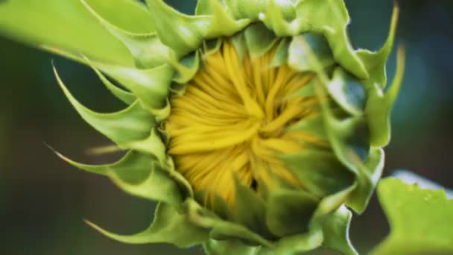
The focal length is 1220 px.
Q1. depth of the green sepal near [137, 177]
Reply in plain English.
A1. 35.8 centimetres, roughly.

